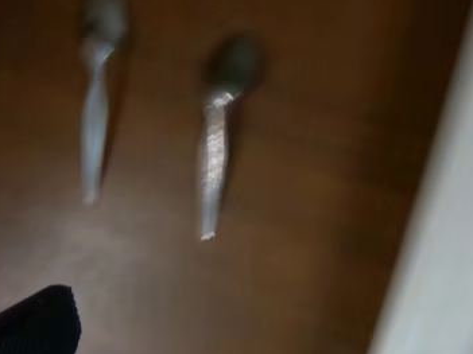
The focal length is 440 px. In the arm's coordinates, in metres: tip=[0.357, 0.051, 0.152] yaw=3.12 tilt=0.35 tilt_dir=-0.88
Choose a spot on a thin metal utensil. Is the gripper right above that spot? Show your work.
Thin metal utensil: pixel (237, 61)
Going straight down, the gripper lands at: (353, 158)
Error right in the image ≈ -0.067 m
Error up in the image ≈ 0.054 m
Image right, in the arm's axes = (cos(yaw), sin(yaw)) = (cos(3.12), sin(3.12)) = (-1.000, 0.022)
Image up, in the arm's axes = (-sin(yaw), cos(yaw)) = (-0.022, -1.000)
Move = error right * image right + error up * image up = -0.067 * (-1.000, 0.022) + 0.054 * (-0.022, -1.000) = (0.066, -0.055) m
Goal = tip + move = (0.357, 0.051) + (0.066, -0.055) = (0.423, -0.004) m
Length of the move = sqrt(0.066^2 + (-0.055)^2) = 0.086 m
Lined up (within 0.02 m)? 0.086 >= 0.02, so no
